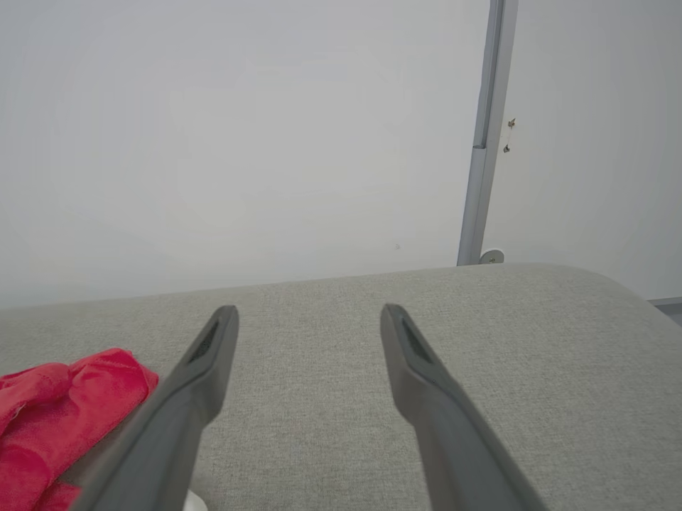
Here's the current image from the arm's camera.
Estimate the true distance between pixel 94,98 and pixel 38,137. Estimated: 10.4 cm.
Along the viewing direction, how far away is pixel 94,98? Estimated at 42.9 cm.
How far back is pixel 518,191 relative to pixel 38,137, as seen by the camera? Roughly 21.2 cm.
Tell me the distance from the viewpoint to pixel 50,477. I'd estimate 18.3 cm.
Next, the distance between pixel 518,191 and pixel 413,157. The distance is about 23.7 cm.
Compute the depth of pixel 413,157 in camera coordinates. Maybe 53.1 cm.
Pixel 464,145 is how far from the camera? 53.2 cm from the camera.
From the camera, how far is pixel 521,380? About 28.3 cm from the camera.
